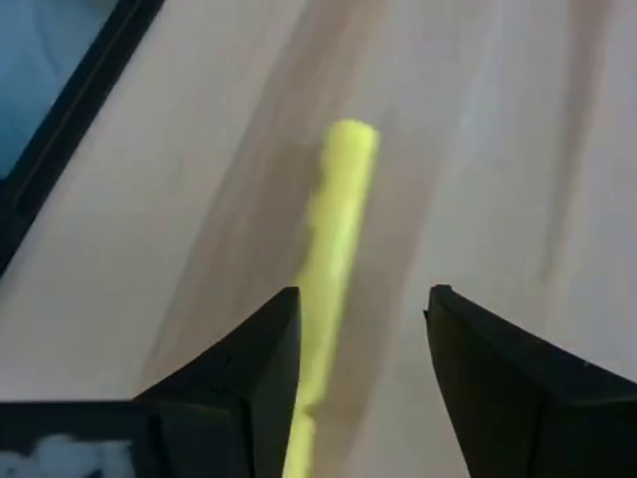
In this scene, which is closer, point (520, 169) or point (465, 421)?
point (465, 421)

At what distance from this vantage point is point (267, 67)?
7.32 inches

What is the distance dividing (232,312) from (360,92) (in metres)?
0.100

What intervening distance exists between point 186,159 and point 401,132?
0.086m

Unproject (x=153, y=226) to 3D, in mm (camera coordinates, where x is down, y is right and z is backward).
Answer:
(-5, -63, -168)

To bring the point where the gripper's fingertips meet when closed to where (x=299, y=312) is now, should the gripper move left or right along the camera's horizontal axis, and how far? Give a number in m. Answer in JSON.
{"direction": "left", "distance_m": 0.018}

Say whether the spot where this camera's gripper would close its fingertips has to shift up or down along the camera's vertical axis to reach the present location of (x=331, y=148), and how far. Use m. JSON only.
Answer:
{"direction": "up", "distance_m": 0.050}

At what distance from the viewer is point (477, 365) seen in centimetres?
8.2

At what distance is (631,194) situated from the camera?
0.151 m

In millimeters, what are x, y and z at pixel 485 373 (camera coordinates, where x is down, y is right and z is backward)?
(25, 31, -79)

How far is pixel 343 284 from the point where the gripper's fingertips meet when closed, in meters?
0.035

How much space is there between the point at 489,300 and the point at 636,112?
3.81 inches

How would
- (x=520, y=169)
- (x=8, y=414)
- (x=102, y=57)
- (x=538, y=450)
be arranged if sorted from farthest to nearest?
(x=102, y=57) → (x=520, y=169) → (x=538, y=450) → (x=8, y=414)

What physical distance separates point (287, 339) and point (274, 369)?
0.41 inches

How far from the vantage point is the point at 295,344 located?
0.297 feet

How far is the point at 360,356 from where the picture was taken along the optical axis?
0.467 ft

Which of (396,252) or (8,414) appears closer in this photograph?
(8,414)

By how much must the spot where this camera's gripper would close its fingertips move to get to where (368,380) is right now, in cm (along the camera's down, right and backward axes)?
(2.7, 0.2, -3.0)

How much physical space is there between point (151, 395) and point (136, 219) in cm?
12.2

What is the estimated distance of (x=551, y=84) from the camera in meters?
0.168

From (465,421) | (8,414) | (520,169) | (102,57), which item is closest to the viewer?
(8,414)

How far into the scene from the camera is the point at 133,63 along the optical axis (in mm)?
191

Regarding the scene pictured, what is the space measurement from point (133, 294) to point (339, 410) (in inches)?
3.33

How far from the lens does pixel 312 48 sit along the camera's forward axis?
0.187 m

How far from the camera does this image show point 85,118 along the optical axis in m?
0.178

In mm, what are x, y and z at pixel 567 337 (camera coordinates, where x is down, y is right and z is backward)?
(32, 80, -137)

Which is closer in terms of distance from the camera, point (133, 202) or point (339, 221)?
point (339, 221)
